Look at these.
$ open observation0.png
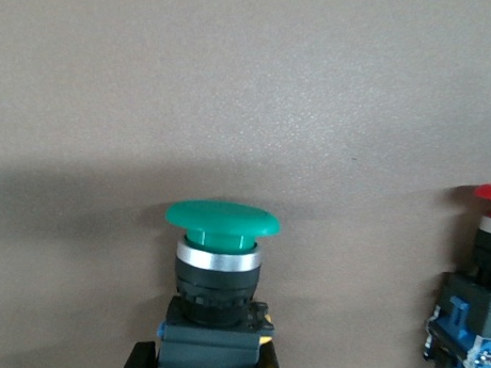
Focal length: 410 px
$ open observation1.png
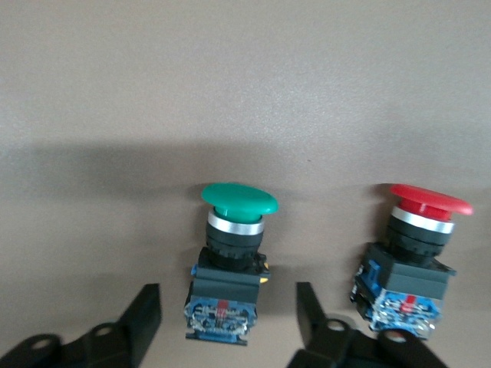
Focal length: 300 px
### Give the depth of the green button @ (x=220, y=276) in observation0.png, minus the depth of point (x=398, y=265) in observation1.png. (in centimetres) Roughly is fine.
-2 cm.

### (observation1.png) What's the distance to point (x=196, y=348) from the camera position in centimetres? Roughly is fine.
Approximately 18 cm.

